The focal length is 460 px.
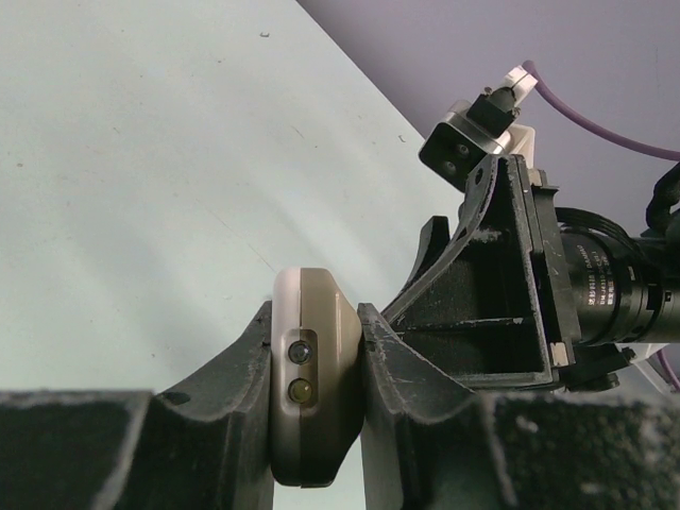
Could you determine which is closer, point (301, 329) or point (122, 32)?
point (301, 329)

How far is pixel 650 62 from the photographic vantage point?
0.618 metres

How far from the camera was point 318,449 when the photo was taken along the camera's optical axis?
0.318 ft

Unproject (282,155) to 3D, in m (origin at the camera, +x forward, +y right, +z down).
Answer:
(0.597, -0.076, -0.130)

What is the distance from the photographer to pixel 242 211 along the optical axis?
20.26 inches

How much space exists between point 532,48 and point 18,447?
800 mm

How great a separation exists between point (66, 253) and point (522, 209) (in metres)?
0.372

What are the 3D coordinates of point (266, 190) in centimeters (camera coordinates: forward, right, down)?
(55.0, -8.9, -7.8)

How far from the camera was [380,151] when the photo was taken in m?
0.714

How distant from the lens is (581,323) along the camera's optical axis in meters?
0.215

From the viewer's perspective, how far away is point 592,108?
0.679m

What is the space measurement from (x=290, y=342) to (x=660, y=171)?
744mm

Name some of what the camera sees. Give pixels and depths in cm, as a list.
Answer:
- remote [313,384]: 10.1 cm

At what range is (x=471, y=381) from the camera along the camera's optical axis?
183mm

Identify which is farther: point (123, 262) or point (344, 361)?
point (123, 262)

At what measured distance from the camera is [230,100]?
1.979ft

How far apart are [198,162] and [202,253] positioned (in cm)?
12.4
